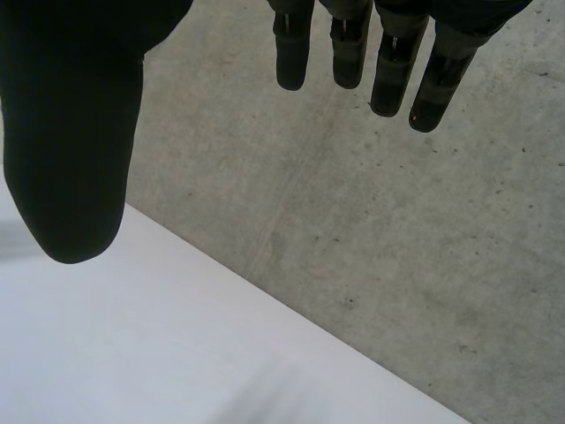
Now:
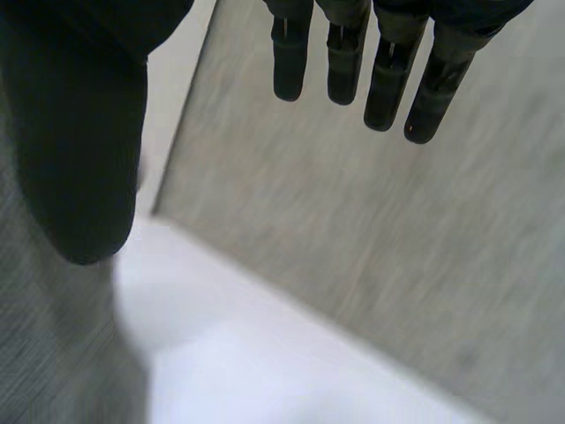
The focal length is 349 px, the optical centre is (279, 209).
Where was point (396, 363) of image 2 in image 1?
[294, 308]
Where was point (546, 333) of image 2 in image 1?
[404, 283]
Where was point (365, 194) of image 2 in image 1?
[279, 165]
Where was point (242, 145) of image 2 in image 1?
[171, 108]
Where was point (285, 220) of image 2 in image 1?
[208, 183]
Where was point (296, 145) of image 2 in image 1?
[222, 114]
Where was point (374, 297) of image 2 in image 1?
[281, 254]
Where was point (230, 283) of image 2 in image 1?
[153, 238]
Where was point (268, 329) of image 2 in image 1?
[185, 277]
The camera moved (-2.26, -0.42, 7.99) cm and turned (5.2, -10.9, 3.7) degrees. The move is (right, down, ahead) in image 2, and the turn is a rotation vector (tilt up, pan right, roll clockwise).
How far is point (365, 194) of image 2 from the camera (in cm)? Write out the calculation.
Match in image 1: (279, 165)
Lens distortion: small
Corrected for the turn = (279, 165) rotated by (-5.2, 10.9, -3.7) degrees = (344, 194)
Disparity in x = 344 - 365 = -21 px
Pixels from centre = 344 - 279 = 65 px
Depth = (focal length * move right - pixels from centre * move ahead) / disparity = (349 * (-2.26) - 65 * 7.99) / (-21) = (-788.74 - 519.35) / (-21) = -1308.09 / (-21) = 62.3 cm
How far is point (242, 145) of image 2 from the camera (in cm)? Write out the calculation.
Match in image 1: (171, 108)
Lens distortion: small
Corrected for the turn = (171, 108) rotated by (-5.2, 10.9, -3.7) degrees = (237, 150)
Disparity in x = 237 - 242 = -5 px, too small to triangulate
Depth ~ 79.5 cm
